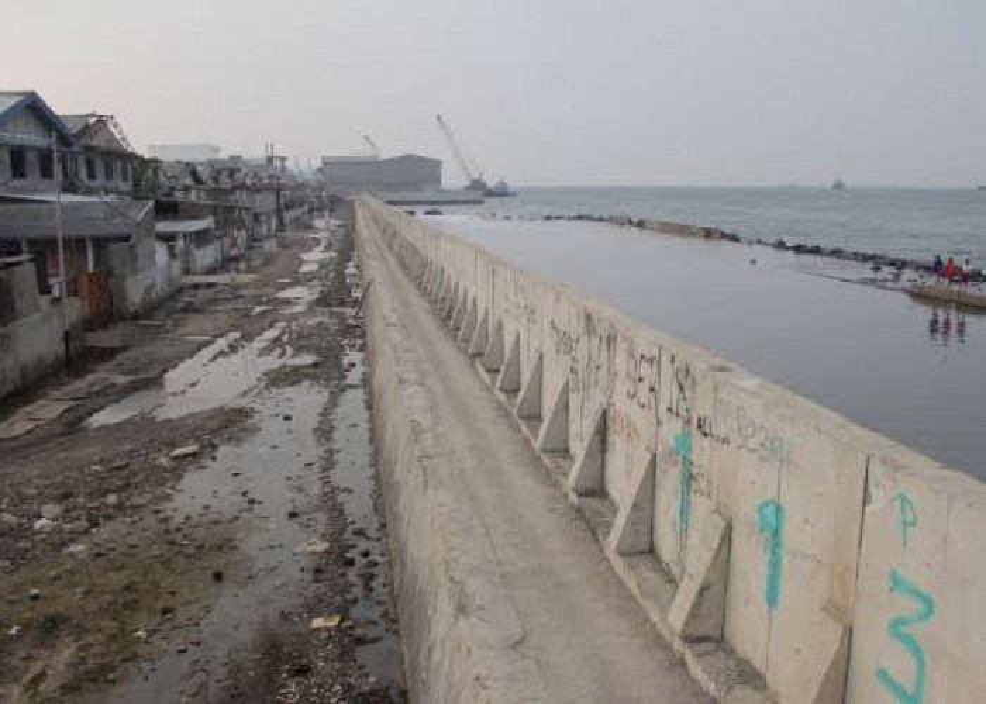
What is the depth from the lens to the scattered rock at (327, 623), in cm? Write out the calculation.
Edges: (309, 624), (341, 620)
Actual span across the view ≈ 39.4 cm
Span in pixels = √((341 - 309)² + (624 - 620)²) = 32 px
Focal length ≈ 920 px
Depth = focal length · actual span / span in pixels = 920 · 39.4 / 32 = 1132.8 cm
